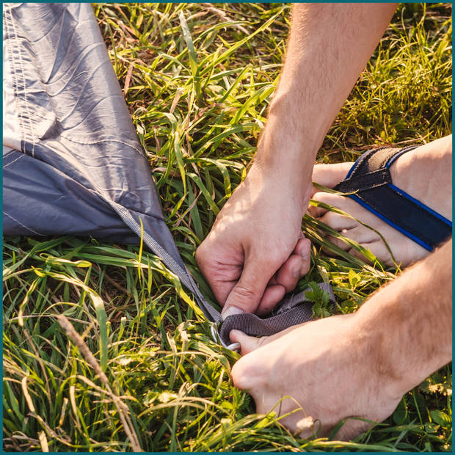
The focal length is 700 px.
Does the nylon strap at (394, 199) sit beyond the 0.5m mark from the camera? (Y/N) Y.
